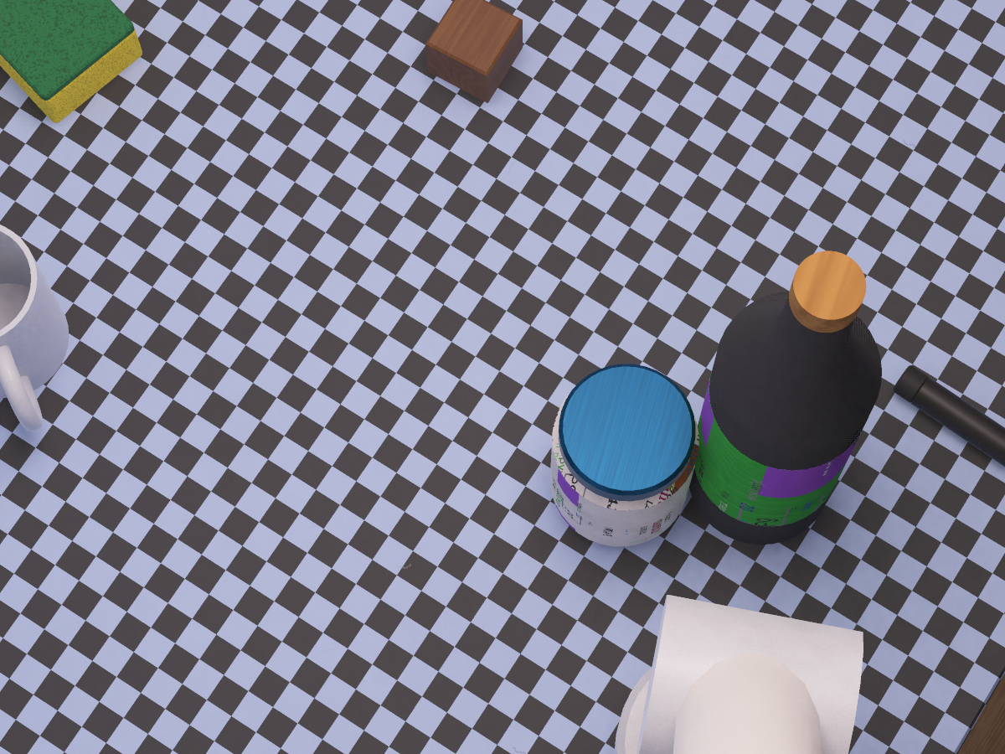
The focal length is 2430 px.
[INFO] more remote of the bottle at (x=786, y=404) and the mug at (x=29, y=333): mug
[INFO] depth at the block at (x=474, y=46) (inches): 51.9
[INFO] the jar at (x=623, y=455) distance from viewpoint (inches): 46.5
